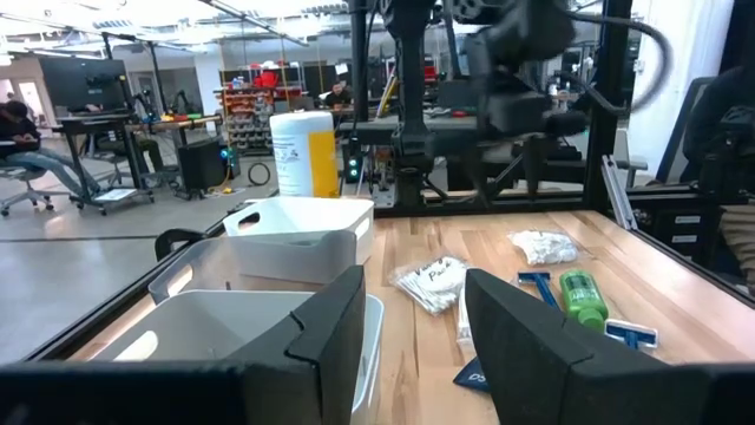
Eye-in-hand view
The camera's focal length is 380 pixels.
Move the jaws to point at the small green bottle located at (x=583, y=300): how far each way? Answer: 0.183 m right / 0.145 m down
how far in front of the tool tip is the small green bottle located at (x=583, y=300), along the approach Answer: 0.219 m
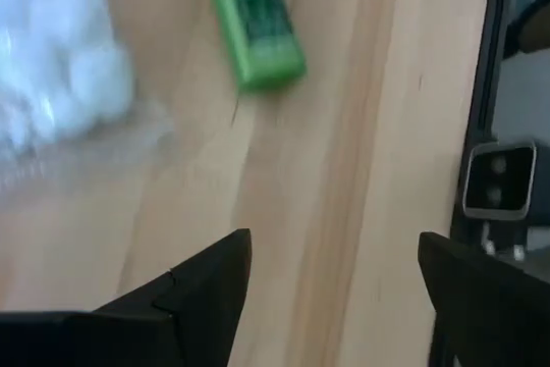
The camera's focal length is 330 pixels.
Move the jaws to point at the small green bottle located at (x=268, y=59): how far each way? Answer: 0.029 m left / 0.059 m up
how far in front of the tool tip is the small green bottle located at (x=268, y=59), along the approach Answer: 0.078 m
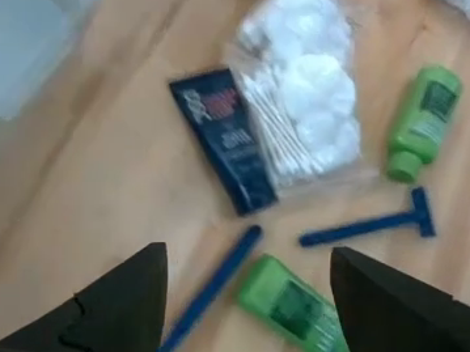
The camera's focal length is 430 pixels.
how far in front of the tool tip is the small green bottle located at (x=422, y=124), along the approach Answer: 0.217 m
